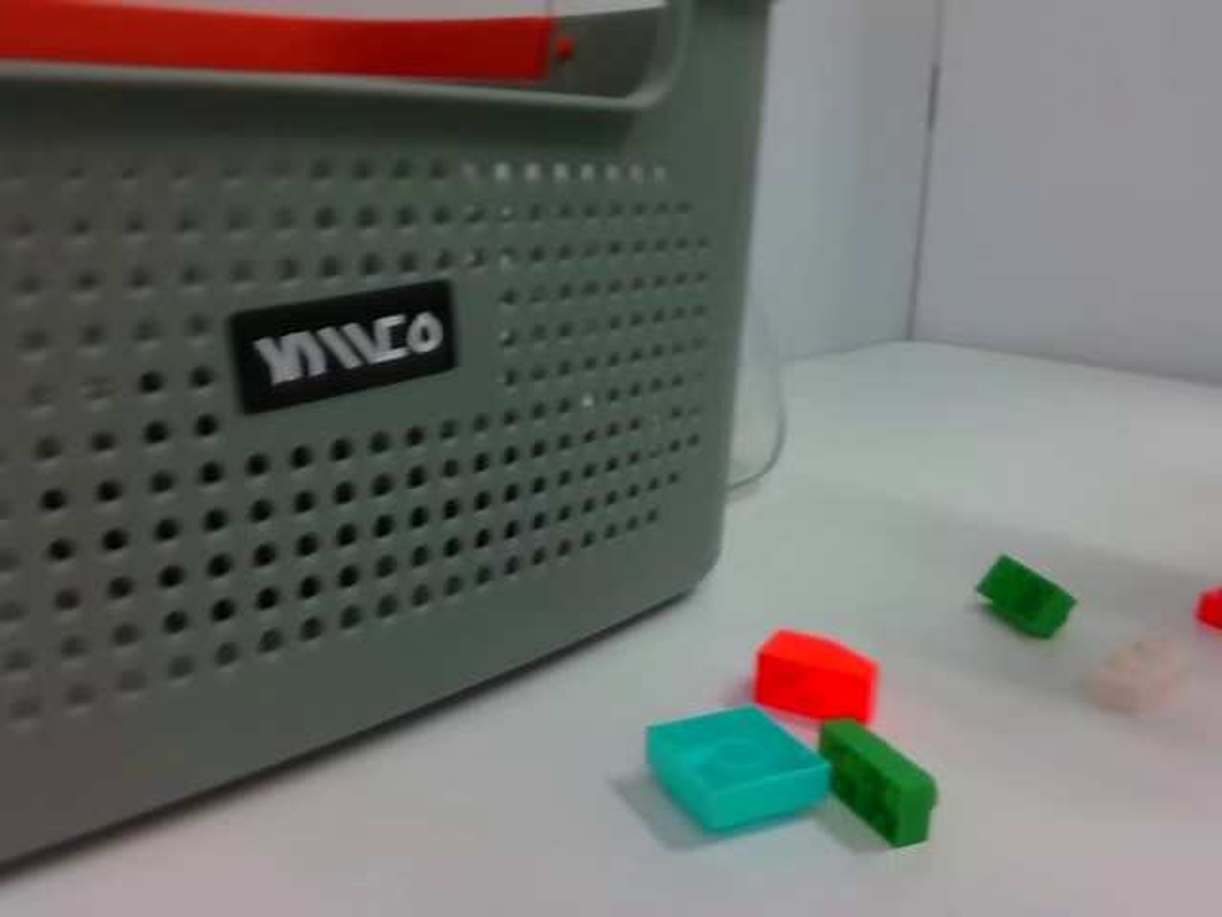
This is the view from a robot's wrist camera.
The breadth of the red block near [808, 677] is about 2.2 centimetres.
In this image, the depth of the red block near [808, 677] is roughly 31.7 centimetres.
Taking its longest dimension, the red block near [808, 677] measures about 3.2 centimetres.
